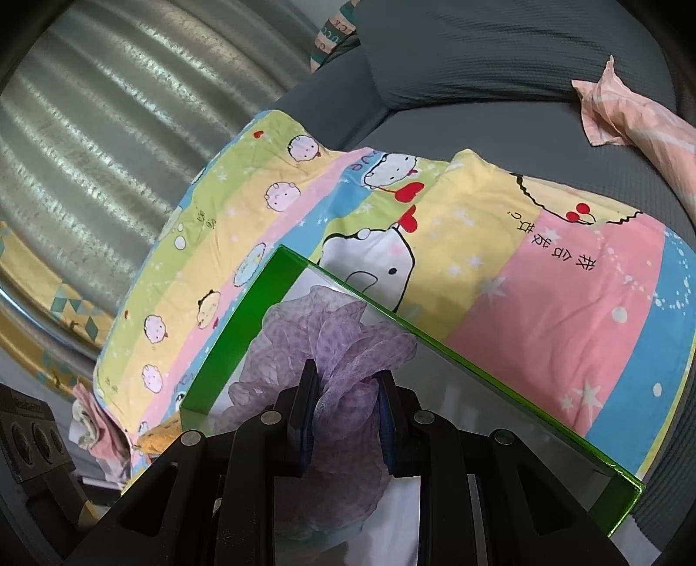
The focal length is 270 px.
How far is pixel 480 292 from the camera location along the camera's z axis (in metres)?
0.187

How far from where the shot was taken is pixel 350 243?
0.322 m

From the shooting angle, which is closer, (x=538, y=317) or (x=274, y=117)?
(x=538, y=317)

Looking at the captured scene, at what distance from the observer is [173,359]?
0.559 meters

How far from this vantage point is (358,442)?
0.312 ft

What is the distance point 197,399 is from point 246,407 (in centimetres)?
16.9

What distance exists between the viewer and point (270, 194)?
0.548 m

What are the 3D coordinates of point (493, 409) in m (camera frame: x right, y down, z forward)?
(0.091, 0.068, 0.137)

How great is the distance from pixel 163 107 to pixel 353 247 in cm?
101.3

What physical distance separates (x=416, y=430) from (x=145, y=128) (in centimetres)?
116.3

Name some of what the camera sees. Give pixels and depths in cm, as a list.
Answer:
- box (244, 330): 23.7 cm

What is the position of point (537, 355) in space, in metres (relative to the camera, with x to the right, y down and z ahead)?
(0.122, 0.037, 0.136)

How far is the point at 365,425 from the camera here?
95 mm

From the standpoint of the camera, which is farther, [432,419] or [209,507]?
[432,419]

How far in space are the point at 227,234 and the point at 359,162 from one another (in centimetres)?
32.7

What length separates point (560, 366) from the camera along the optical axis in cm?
12.2

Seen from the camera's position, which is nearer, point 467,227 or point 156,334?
point 467,227

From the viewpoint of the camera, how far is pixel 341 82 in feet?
1.779
